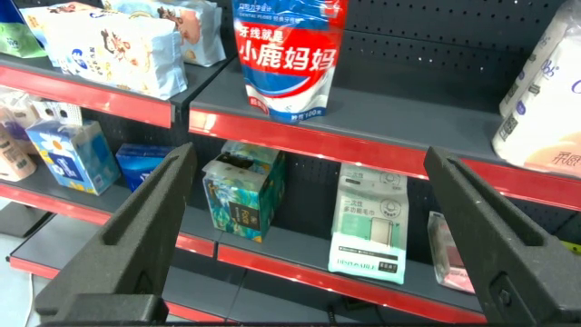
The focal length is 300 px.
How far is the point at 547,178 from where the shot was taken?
390mm

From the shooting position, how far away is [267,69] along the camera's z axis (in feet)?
1.326

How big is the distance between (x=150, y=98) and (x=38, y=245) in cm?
102.3

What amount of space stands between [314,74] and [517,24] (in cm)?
41.5

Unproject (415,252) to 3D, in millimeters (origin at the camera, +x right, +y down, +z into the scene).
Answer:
(308, 206, 747)

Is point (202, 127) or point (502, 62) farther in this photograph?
point (502, 62)

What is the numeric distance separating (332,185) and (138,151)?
52.1cm

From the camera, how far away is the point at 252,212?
649mm

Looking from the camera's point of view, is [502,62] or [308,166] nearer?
[502,62]

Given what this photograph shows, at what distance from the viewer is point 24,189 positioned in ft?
2.708

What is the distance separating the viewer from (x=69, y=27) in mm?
437

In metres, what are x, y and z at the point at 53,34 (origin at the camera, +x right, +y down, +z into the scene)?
(-0.360, -0.204, 0.453)

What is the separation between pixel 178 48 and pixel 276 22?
0.166 m

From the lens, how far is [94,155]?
756mm

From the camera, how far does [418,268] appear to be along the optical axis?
71.6 centimetres

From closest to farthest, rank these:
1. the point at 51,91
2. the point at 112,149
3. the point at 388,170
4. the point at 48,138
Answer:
the point at 388,170
the point at 51,91
the point at 48,138
the point at 112,149

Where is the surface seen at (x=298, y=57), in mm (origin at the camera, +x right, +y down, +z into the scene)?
(9, -145, 389)

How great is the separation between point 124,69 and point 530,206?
0.924 m

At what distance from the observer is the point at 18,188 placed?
83.0 centimetres

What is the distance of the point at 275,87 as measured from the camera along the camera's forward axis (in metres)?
0.415

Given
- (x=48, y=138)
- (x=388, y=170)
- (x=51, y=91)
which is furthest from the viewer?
(x=48, y=138)

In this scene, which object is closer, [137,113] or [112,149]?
[137,113]

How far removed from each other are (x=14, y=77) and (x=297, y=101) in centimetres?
51.5
